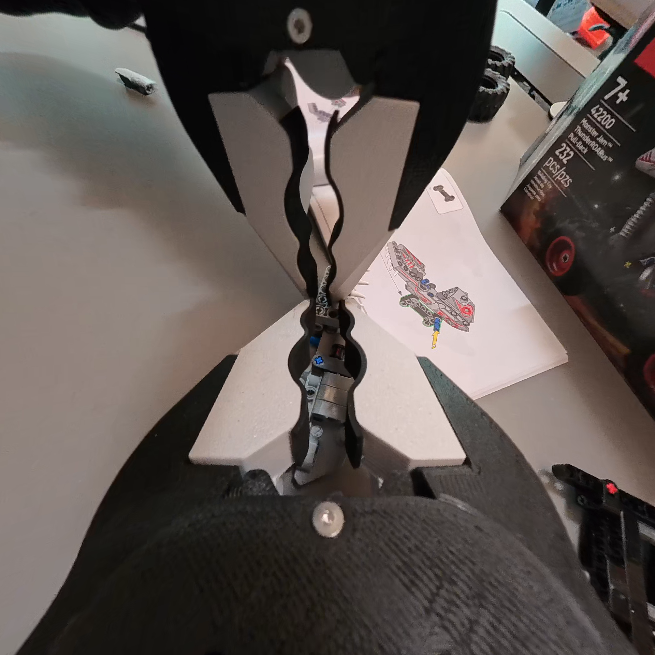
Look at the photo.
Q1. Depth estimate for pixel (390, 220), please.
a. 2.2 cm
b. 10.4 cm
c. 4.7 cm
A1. b

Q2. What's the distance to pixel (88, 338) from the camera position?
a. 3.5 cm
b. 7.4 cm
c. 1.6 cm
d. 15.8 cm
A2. d

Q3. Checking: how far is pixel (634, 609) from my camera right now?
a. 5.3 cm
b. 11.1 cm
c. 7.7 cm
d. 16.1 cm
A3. b

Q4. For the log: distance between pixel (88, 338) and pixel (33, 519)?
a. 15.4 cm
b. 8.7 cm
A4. b

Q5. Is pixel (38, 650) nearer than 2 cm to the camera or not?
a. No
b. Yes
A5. a

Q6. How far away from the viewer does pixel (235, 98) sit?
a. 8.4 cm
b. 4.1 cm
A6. a

